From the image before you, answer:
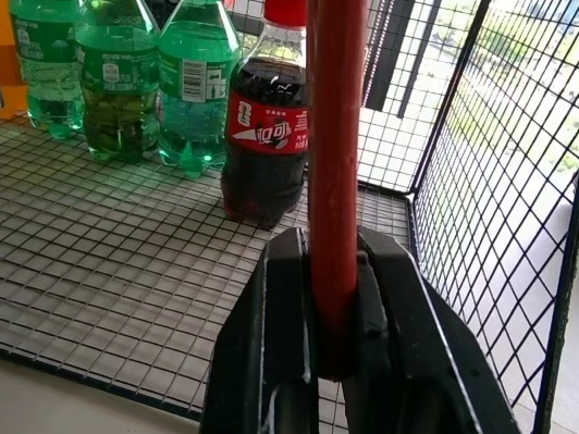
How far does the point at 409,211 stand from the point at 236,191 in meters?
0.16

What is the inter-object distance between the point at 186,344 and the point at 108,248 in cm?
9.1

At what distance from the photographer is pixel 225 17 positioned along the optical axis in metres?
0.30

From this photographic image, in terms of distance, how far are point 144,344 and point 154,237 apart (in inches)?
3.53

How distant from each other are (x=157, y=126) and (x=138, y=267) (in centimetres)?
14.1

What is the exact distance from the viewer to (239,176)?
0.961 feet

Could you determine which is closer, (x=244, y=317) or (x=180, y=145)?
(x=244, y=317)

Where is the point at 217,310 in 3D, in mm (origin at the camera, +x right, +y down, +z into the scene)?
(-40, 52, 240)

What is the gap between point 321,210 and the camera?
6.5 centimetres

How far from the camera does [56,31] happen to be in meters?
0.31

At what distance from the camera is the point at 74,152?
1.160 feet

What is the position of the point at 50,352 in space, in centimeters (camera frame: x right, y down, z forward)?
(-11.1, 6.3, 19.7)

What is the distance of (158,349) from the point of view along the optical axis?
0.21 m

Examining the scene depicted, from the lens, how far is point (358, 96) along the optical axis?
6.2cm

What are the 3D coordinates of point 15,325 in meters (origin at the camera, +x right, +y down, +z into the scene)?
(-0.133, 0.053, 0.206)

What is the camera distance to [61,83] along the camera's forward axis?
0.34 metres

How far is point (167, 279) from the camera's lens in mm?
255

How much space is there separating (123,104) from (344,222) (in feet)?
0.99

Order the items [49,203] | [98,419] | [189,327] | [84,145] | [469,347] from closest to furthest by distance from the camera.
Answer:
[469,347] < [98,419] < [189,327] < [49,203] < [84,145]

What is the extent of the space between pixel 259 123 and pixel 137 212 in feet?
0.37

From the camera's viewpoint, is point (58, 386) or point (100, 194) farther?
point (100, 194)

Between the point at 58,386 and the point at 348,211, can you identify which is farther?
the point at 58,386

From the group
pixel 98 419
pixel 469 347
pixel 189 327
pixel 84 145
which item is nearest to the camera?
pixel 469 347
